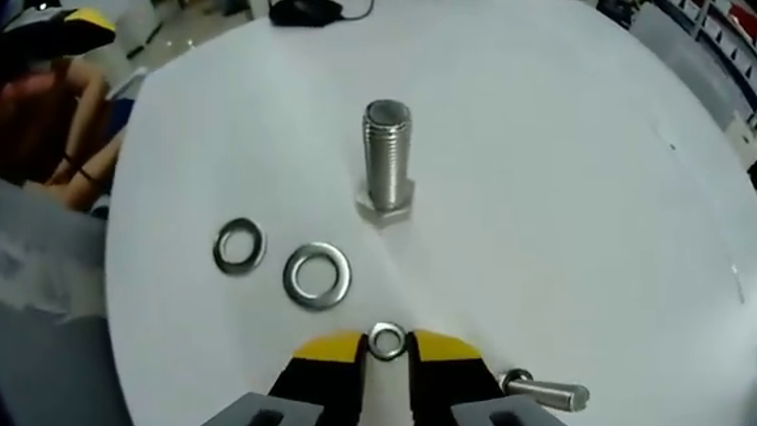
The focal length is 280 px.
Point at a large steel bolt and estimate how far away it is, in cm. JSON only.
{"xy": [387, 161], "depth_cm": 11.5}
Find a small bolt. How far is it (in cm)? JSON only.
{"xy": [543, 390], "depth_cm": 7.5}
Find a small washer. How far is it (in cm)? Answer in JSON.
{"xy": [387, 341], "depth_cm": 12.3}
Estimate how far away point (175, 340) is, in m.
0.120
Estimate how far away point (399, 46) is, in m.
0.252
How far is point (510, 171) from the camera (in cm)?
16.9
